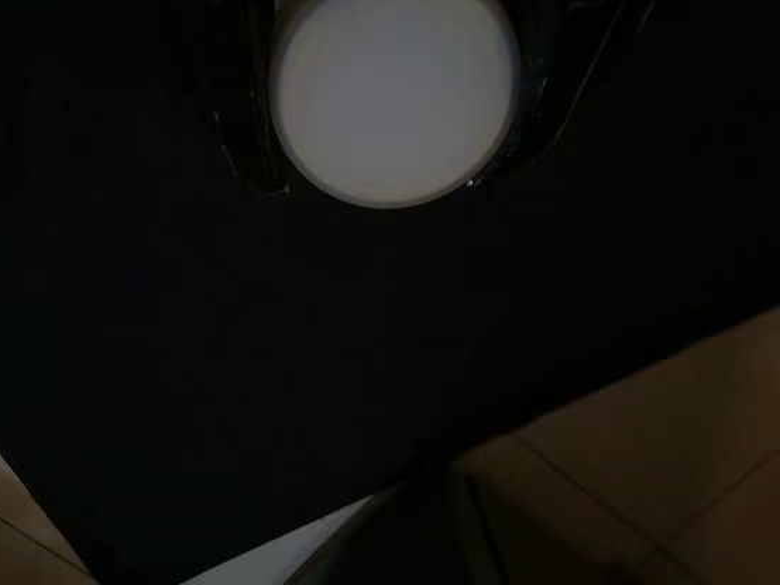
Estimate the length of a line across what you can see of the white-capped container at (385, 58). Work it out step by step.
Physical size ≈ 3.3 cm
Endpoints: (271, 58), (519, 58)
Apparent size = 519 − 271 = 248 px
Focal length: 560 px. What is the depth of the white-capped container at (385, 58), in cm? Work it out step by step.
Depth = focal length × physical size ÷ apparent size = 560 × 3.3 ÷ 248 = 7.5 cm
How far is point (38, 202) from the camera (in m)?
0.680
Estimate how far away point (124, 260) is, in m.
0.703
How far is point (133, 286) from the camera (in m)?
0.712
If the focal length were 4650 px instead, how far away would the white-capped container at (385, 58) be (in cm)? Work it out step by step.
Depth = focal length × physical size ÷ apparent size = 4650 × 3.3 ÷ 248 = 61.9 cm
